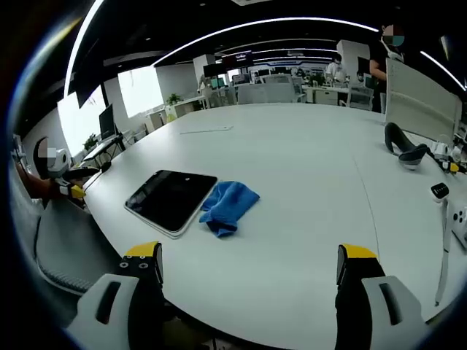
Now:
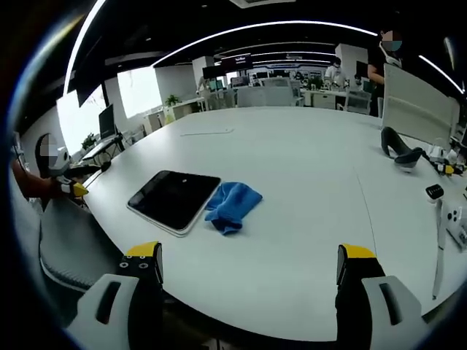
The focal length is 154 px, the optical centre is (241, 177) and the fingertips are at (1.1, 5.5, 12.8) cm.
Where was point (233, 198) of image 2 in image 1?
[228, 198]
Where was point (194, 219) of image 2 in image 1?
[189, 221]
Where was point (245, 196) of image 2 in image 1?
[241, 196]
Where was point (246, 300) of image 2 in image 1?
[240, 305]
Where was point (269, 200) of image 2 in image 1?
[267, 199]
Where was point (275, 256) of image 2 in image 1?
[271, 259]
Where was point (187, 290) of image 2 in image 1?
[185, 293]
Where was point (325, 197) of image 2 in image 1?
[326, 195]
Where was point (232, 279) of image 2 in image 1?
[226, 283]
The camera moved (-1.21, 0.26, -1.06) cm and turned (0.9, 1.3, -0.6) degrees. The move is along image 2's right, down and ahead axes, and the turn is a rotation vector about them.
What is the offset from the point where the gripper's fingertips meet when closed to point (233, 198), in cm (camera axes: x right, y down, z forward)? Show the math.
Same point in image 1: (228, 198)
Lens distortion: small
Without the rotation = (228, 198) rotated by (-0.9, -1.3, 0.6) degrees = (224, 200)
Parallax in x = 224 - 233 = -9 px, too small to triangulate
Depth ≈ 26.3 cm
Right of the camera = (x - centre x) · depth / focal length = (233 - 241) · 26.3 / 154 = -1.4 cm
Down from the camera = (y - centre y) · depth / focal length = (198 - 177) · 26.3 / 154 = 3.6 cm
From the fingertips = (right, down, depth) - fingertips = (-1.4, 3.6, 26.3) - (1.1, 5.5, 12.8) = (-2.5, -1.9, 13.5) cm
Between the fingers? no
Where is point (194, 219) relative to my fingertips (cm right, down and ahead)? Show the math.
Same point in image 1: (189, 221)
Lens distortion: small
Without the rotation = (189, 221) rotated by (-0.9, -1.3, 0.6) degrees = (184, 223)
Parallax in x = 184 - 194 = -10 px
Pixels from centre = 184 - 241 = -57 px
Depth = (focal length · move right - pixels from centre · move ahead) / parallax = (154 · (-1.21) - (-57) · (-1.06)) / (-10) = (-186.34 - 60.42) / (-10) = -246.76 / (-10) = 24.7 cm
Right of the camera ≈ -8.0 cm
Down from the camera ≈ 7.2 cm
From the fingertips = (right, down, depth) - fingertips = (-8.0, 7.2, 24.7) - (1.1, 5.5, 12.8) = (-9.1, 1.7, 11.9) cm
Between the fingers? no
